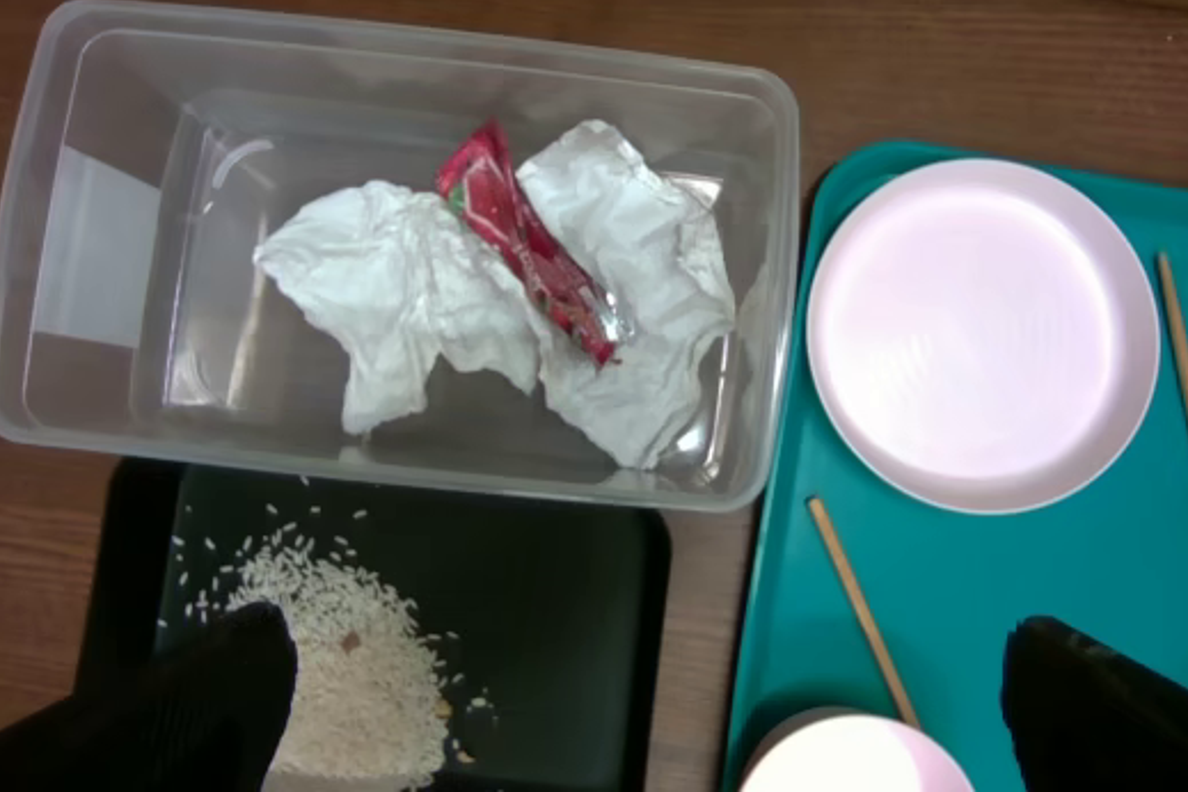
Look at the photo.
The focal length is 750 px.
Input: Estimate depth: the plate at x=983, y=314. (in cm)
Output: 40.8 cm
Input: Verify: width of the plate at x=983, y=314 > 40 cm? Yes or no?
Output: no
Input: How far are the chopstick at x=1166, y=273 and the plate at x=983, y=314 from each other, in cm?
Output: 10.7 cm
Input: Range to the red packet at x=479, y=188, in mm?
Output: 363 mm
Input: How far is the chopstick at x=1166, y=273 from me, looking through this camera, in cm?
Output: 41.1 cm
